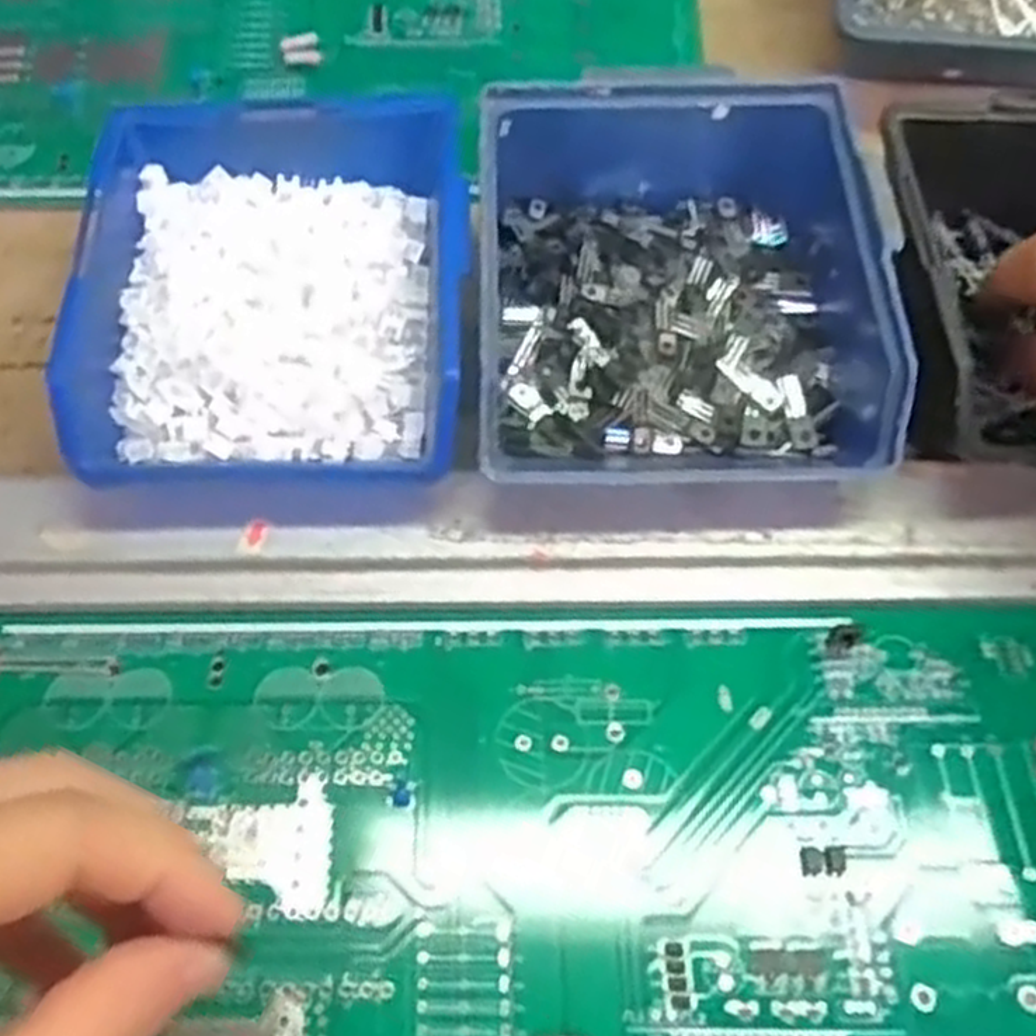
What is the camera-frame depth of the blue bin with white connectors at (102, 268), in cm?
35.4
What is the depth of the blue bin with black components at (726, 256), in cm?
35.2
